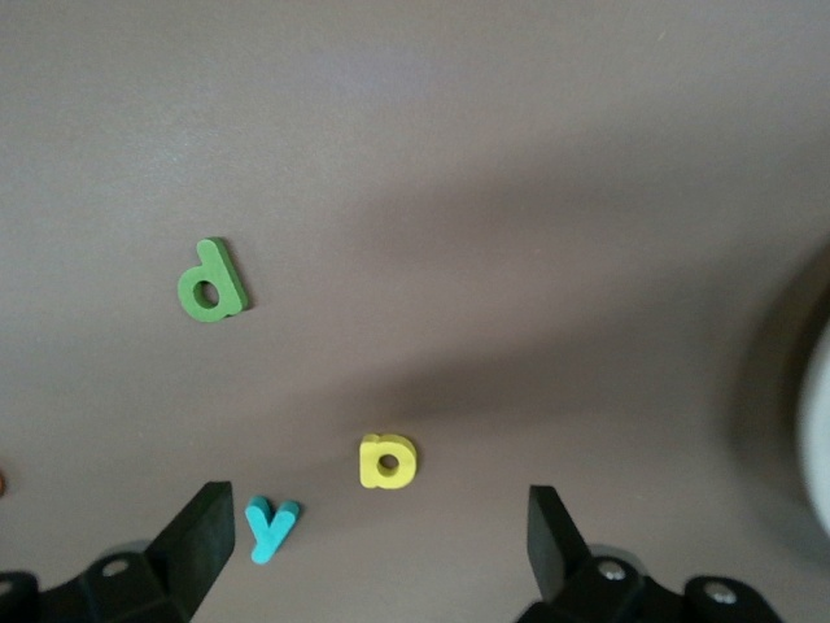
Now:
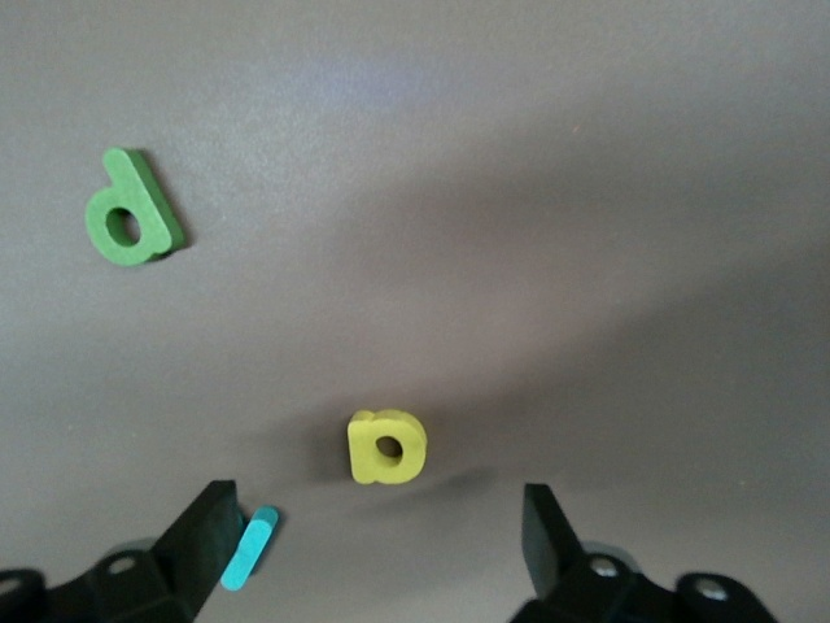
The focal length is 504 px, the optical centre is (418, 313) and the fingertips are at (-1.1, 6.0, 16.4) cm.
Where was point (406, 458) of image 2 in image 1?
[401, 470]
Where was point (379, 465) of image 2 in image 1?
[381, 474]
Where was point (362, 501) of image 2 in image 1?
[368, 498]
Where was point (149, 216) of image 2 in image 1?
[227, 288]
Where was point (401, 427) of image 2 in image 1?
[399, 448]
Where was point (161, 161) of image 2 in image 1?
[237, 247]
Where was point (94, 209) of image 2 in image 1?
[185, 281]
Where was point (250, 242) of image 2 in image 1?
[298, 306]
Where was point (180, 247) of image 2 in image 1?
[245, 309]
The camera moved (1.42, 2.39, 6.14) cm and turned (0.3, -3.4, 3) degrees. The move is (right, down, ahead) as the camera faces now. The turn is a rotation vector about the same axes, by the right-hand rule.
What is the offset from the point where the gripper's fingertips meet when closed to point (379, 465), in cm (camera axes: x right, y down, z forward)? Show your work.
In image 1: (381, 474)
Lens distortion: small
Corrected for the turn = (381, 474) rotated by (-0.3, 3.4, -3) degrees = (419, 478)
Shift in x = 419 - 379 = 40 px
Pixels from centre = 419 - 418 = 1 px
Depth = (focal length · move right - pixels from centre · move ahead) / shift = (504 · 1.42 - 1 · 6.14) / 40 = (715.68 - 6.14) / 40 = 709.54 / 40 = 17.7 cm
Right of the camera = (x - centre x) · depth / focal length = (379 - 418) · 17.7 / 504 = -1.4 cm
Down from the camera = (y - centre y) · depth / focal length = (465 - 313) · 17.7 / 504 = 5.3 cm
From the fingertips = (right, down, depth) - fingertips = (-1.4, 5.3, 17.7) - (-1.1, 6.0, 16.4) = (-0.3, -0.7, 1.3) cm
Between the fingers? maybe
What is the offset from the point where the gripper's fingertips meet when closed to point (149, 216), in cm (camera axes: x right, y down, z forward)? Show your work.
In image 1: (227, 288)
Lens distortion: small
Corrected for the turn = (227, 288) rotated by (-0.3, 3.4, -3) degrees = (260, 300)
Shift in x = 260 - 149 = 111 px
Pixels from centre = 260 - 418 = -158 px
Depth = (focal length · move right - pixels from centre · move ahead) / shift = (504 · 1.42 - (-158) · 6.14) / 111 = (715.68 - (-970.12)) / 111 = 1685.8 / 111 = 15.2 cm
Right of the camera = (x - centre x) · depth / focal length = (149 - 418) · 15.2 / 504 = -8.1 cm
Down from the camera = (y - centre y) · depth / focal length = (216 - 313) · 15.2 / 504 = -2.9 cm
From the fingertips = (right, down, depth) - fingertips = (-8.1, -2.9, 15.2) - (-1.1, 6.0, 16.4) = (-7.0, -8.9, -1.2) cm
Between the fingers? no
